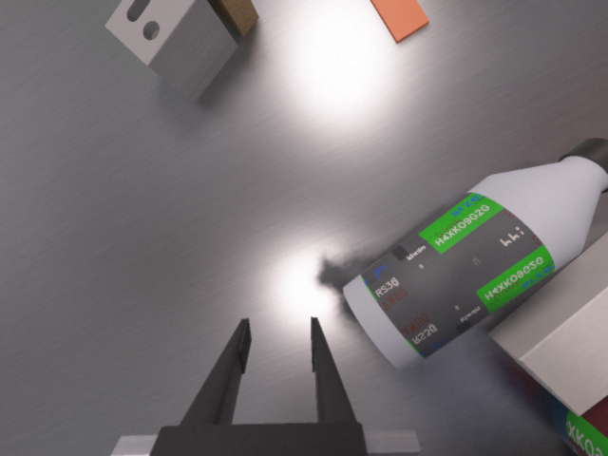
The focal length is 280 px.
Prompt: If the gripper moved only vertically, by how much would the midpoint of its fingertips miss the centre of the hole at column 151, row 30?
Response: roughly 219 millimetres

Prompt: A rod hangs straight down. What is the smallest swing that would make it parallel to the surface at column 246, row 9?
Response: roughly 0 degrees

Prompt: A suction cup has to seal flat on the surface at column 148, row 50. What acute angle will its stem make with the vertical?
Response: roughly 0 degrees

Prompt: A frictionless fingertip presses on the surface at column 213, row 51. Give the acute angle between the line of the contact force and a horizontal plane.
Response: roughly 0 degrees

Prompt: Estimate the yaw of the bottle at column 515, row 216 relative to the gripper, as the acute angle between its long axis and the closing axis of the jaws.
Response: roughly 38 degrees

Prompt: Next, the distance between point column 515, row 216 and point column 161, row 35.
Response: roughly 252 millimetres

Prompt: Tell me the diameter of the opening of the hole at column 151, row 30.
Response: roughly 14 millimetres

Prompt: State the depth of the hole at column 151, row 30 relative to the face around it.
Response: roughly 8 millimetres

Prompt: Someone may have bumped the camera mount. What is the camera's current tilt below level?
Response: roughly 77 degrees

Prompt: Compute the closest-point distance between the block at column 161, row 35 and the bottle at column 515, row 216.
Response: roughly 208 millimetres

